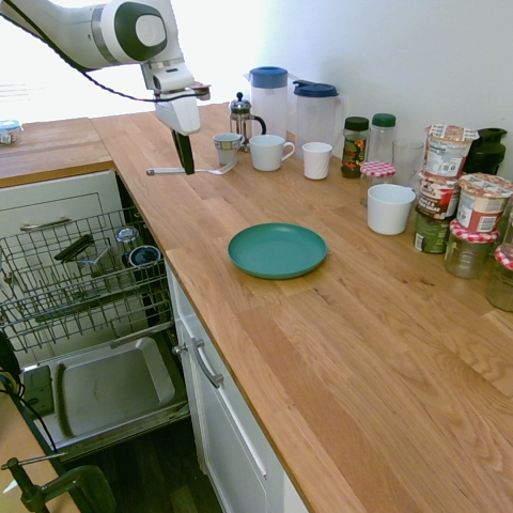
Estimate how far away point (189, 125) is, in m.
0.760
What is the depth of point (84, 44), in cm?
67.6
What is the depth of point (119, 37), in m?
0.648
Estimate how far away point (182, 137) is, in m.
0.839
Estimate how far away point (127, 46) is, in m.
0.659
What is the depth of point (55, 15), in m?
0.662
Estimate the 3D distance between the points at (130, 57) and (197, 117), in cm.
14.3
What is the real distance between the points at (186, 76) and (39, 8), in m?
0.234
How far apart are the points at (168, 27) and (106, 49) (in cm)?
12.7
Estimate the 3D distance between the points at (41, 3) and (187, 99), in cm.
25.1
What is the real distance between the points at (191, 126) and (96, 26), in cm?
20.8
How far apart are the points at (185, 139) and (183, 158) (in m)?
0.041
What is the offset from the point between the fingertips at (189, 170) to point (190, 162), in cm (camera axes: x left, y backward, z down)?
-0.6, 1.9, -1.2
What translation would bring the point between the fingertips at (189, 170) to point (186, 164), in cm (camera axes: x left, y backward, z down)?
0.2, 2.3, -0.9
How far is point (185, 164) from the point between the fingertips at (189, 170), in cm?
2.6
